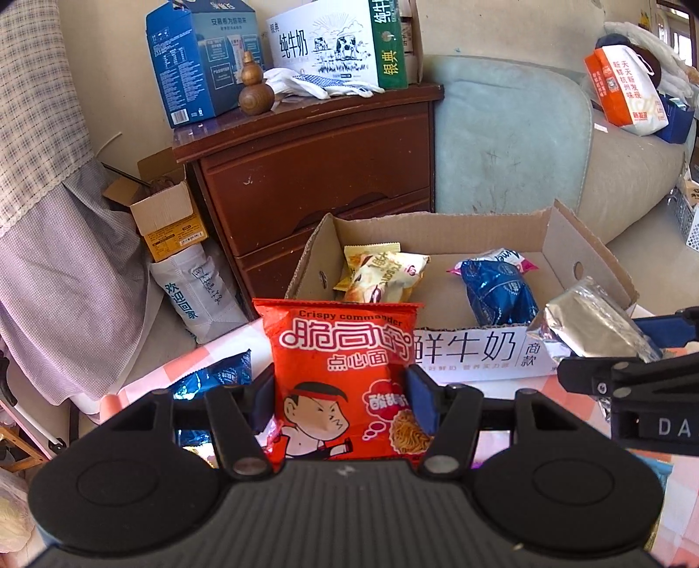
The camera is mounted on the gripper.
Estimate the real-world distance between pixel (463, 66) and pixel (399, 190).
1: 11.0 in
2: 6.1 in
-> 1: 11.0 in
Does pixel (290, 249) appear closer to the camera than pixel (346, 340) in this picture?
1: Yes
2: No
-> 2: No
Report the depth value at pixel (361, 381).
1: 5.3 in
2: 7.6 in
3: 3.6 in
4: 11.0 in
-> 1: 5.3 in
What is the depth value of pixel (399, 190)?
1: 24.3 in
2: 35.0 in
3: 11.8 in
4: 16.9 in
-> 1: 24.3 in
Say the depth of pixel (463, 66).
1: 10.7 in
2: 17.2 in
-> 2: 17.2 in
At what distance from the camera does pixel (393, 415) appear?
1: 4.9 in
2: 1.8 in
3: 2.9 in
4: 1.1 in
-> 1: 4.9 in
